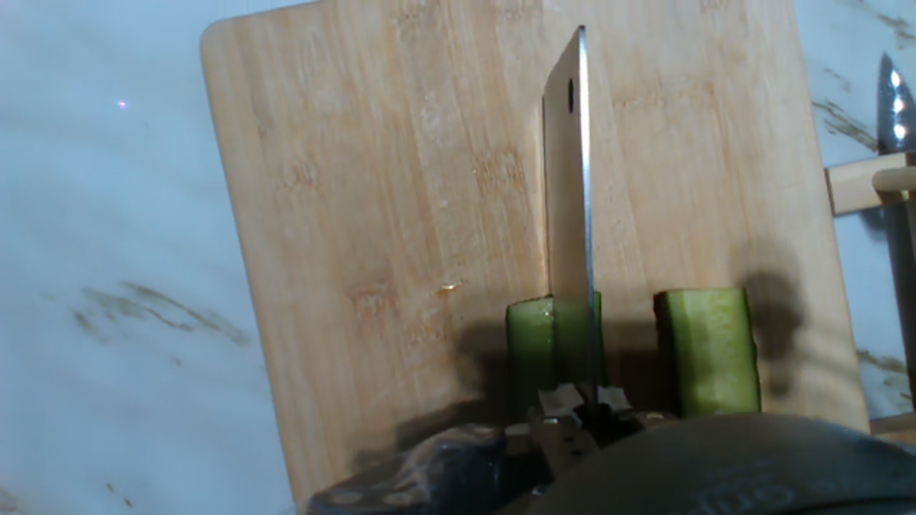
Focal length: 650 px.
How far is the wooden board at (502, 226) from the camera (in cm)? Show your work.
Physical size ≈ 23.3 cm
Opposite edges: (245, 258), (824, 188)
Apparent size = √((824 - 245)² + (258 - 188)²) = 583 px
Depth = focal length · physical size / apparent size = 650 · 23.3 / 583 = 26.0 cm
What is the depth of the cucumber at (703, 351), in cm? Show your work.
Physical size ≈ 3.0 cm
Opposite edges: (675, 355), (754, 346)
Apparent size = √((754 - 675)² + (355 - 346)²) = 80 px
Depth = focal length · physical size / apparent size = 650 · 3.0 / 80 = 24.4 cm
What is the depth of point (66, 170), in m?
0.28
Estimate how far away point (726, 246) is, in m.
0.26
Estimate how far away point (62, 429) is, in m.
0.28
